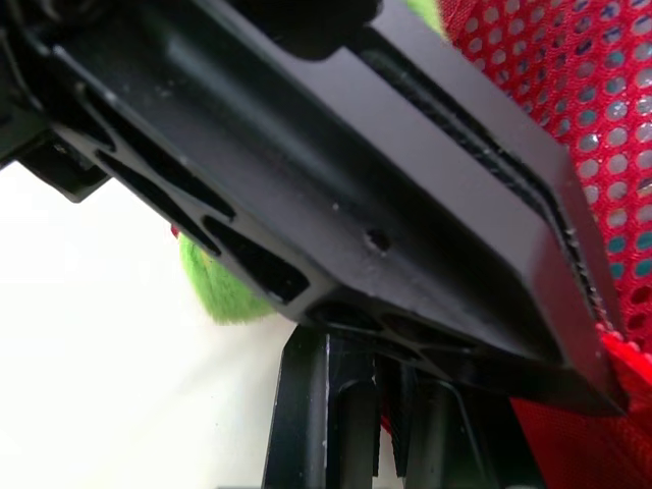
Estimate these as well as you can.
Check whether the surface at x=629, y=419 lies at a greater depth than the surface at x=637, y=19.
No.
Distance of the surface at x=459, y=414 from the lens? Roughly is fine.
6cm.
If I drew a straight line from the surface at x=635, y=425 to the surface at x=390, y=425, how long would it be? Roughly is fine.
4cm.
